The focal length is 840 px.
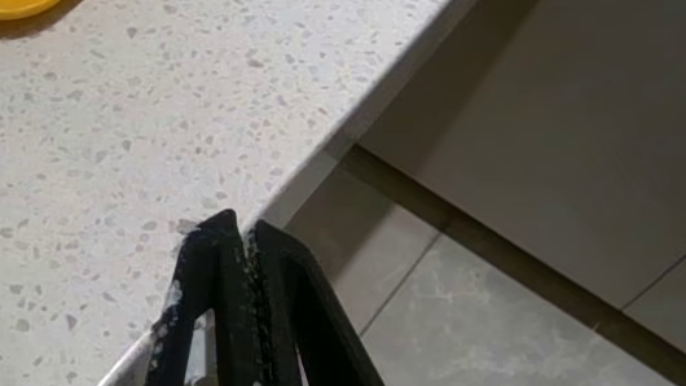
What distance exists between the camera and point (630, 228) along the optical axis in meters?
1.023

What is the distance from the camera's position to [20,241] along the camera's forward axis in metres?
0.261

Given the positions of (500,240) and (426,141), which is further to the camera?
(500,240)

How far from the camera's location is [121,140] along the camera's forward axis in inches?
11.24

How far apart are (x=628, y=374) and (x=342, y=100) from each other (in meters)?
1.009

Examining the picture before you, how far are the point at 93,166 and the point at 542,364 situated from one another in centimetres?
100.7

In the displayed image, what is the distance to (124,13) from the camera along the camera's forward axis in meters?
0.313

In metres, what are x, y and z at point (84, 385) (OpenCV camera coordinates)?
(-0.077, 0.057, 0.240)

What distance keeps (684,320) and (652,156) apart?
10.29 inches

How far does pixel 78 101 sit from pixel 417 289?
3.163 ft

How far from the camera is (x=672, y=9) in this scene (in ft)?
2.623

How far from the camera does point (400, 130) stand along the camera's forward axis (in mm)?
1126

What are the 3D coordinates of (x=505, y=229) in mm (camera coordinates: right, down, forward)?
(199, 49, 1154)

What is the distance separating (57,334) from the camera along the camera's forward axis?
24.7 cm

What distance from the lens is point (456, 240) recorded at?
1.268 metres

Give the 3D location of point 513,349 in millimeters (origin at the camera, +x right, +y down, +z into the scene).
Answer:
(222, 212, 1198)

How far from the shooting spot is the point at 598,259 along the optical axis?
3.586 ft

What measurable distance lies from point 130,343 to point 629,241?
0.873 meters

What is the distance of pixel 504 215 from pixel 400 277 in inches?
6.82
